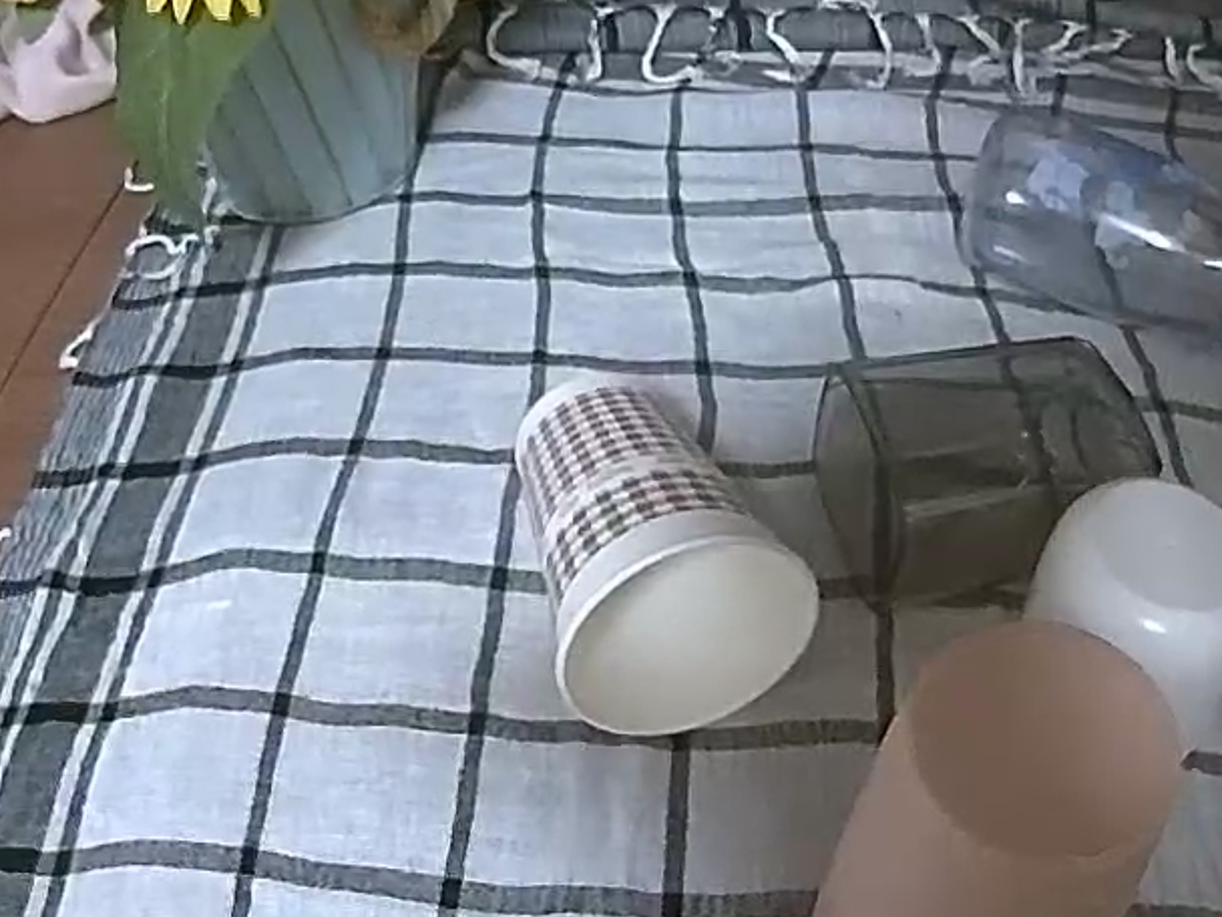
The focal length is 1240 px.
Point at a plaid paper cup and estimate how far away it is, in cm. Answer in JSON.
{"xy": [664, 549], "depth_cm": 30.9}
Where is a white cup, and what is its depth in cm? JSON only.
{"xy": [1146, 590], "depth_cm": 29.0}
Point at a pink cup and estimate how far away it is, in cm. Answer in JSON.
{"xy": [985, 831], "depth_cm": 21.3}
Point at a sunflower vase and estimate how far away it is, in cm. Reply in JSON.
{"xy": [292, 87], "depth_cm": 47.3}
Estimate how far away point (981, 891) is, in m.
0.218
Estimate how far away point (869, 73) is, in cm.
56.3
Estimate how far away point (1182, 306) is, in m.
0.411
